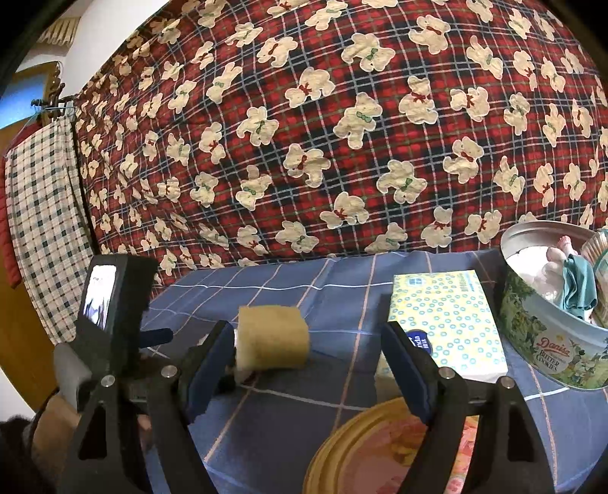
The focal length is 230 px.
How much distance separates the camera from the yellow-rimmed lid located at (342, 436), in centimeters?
9.7 cm

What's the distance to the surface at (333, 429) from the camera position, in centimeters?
14.4 cm

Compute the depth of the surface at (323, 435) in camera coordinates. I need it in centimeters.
14.1 cm

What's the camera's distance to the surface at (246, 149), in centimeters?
34.4 cm

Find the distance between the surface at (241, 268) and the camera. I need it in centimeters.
48.7 cm

